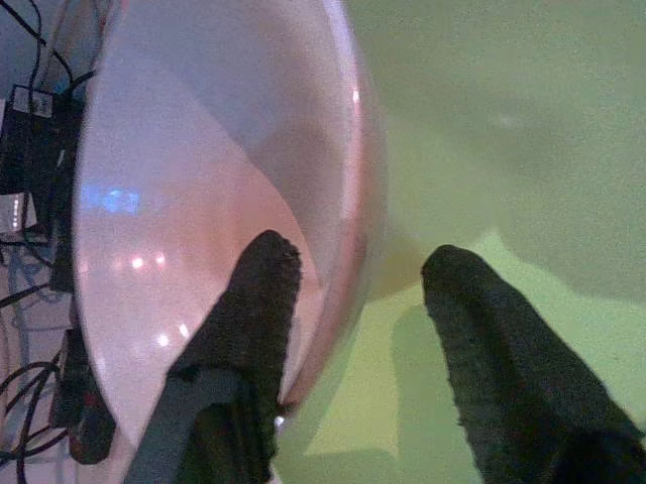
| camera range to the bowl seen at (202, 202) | 7.0 inches |
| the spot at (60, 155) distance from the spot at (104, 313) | 13.5 inches |
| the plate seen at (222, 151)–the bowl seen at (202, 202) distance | 1.0 inches |
